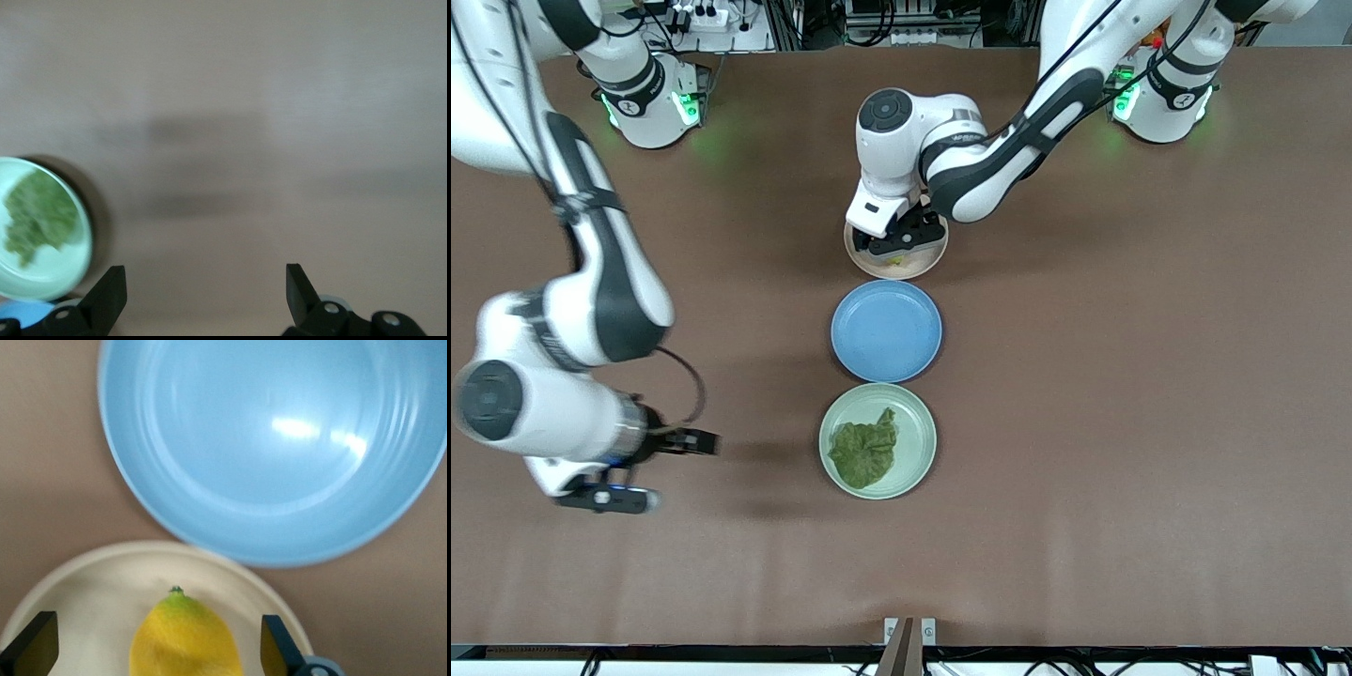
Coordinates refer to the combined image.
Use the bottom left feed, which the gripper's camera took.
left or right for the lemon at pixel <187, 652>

Right.

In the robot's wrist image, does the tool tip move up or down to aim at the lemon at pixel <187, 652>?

Down.

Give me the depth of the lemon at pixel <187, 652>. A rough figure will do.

0.18m.

